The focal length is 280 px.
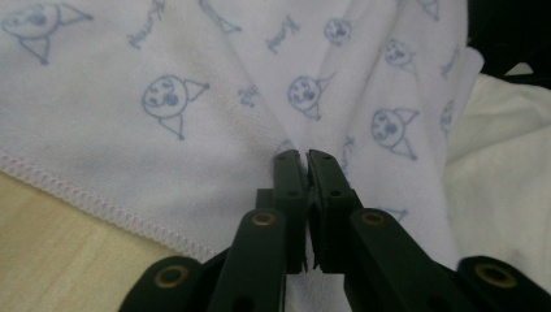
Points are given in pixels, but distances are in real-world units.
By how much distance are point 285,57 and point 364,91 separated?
4.5 centimetres

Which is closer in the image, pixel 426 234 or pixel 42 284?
pixel 42 284

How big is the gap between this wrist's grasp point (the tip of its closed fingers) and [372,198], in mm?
32

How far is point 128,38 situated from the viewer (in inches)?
4.32

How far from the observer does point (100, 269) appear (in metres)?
0.091

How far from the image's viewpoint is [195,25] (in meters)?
0.117

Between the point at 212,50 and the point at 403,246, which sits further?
the point at 212,50

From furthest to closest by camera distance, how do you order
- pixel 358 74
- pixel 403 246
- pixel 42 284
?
pixel 358 74, pixel 42 284, pixel 403 246

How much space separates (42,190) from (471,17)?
48.0 cm

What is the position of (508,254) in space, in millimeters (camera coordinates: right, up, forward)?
(128, -54, 152)

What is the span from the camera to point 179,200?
0.090 m

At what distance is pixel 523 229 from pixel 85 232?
0.675 ft

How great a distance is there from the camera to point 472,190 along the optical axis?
181 millimetres

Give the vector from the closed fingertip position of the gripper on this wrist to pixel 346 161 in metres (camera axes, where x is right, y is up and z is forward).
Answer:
(0.020, 0.004, 0.008)

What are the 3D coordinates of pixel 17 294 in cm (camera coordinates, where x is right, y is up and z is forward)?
(-7.5, -4.0, 8.2)

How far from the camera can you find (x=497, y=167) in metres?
0.183

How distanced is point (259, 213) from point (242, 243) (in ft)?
0.039

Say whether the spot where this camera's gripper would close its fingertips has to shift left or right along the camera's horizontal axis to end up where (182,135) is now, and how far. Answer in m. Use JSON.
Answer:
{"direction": "left", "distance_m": 0.043}

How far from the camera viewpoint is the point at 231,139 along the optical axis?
0.104m

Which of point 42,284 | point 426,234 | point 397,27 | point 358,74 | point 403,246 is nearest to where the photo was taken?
point 403,246

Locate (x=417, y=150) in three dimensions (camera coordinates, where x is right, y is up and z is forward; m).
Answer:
(0.066, 0.002, 0.130)

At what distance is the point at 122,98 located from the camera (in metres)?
0.099

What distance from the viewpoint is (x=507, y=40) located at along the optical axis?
1.193 feet

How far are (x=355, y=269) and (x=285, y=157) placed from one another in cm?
4.4

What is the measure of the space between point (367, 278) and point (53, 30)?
4.87 inches

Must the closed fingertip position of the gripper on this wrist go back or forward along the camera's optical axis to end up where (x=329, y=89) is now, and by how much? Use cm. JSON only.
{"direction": "forward", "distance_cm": 2.2}

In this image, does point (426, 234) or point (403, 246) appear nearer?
point (403, 246)
